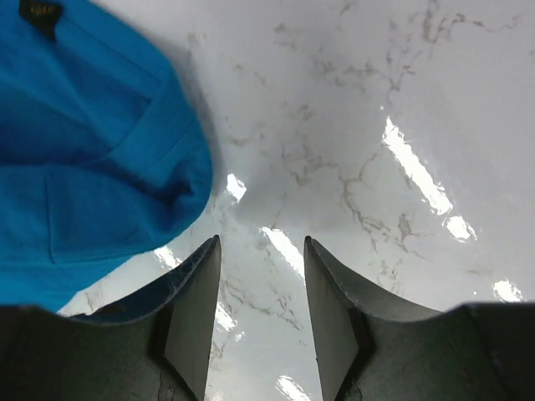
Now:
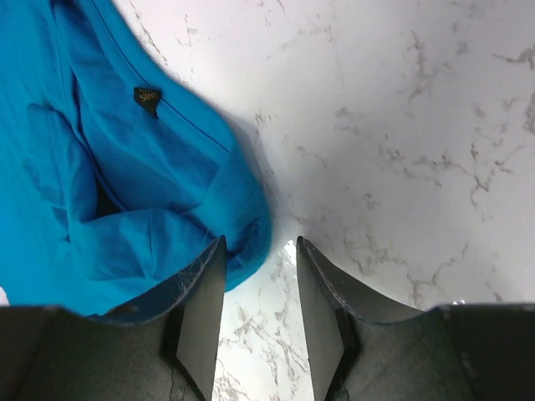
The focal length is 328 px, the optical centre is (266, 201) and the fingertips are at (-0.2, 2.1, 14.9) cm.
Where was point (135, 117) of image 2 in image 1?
[22, 39]
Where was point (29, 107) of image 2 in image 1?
out of view
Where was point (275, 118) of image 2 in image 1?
[210, 36]
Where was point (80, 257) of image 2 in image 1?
out of view
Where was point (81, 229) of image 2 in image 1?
out of view
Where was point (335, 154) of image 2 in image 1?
[275, 70]
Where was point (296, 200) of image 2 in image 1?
[233, 122]
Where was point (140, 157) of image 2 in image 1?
[31, 90]
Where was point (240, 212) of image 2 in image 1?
[174, 147]
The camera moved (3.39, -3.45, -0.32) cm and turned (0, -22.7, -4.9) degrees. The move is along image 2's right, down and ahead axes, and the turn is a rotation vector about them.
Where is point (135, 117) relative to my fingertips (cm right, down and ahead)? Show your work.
Match in image 1: (22, 39)
Lens distortion: small
Without the rotation = (22, 39) rotated by (0, 22.7, 4.9) degrees = (196, 54)
Disparity in y = 54 - 117 = -63 px
Pixels from centre = 54 - 201 = -147 px
Depth = (focal length * move down - pixels from centre * move ahead) / disparity = (328 * (-3.45) - (-147) * (-0.32)) / (-63) = (-1131.6 - 47.04) / (-63) = -1178.64 / (-63) = 18.7 cm
Right of the camera = (x - centre x) * depth / focal length = (135 - 266) * 18.7 / 328 = -7.5 cm
Down from the camera = (y - centre y) * depth / focal length = (117 - 201) * 18.7 / 328 = -4.8 cm
From the fingertips = (right, down, depth) - fingertips = (-7.5, -4.8, 18.7) - (-0.2, 2.1, 14.9) = (-7.3, -6.9, 3.8) cm
Between the fingers? no
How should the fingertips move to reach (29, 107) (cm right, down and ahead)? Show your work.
Match in image 1: out of view, so can't triangulate
Depth by eye ≈ 25.7 cm
Right of the camera ≈ -18.8 cm
Down from the camera ≈ -7.5 cm
From the fingertips = (right, down, depth) - fingertips = (-18.8, -7.5, 25.7) - (-0.2, 2.1, 14.9) = (-18.6, -9.6, 10.8) cm
Between the fingers? no
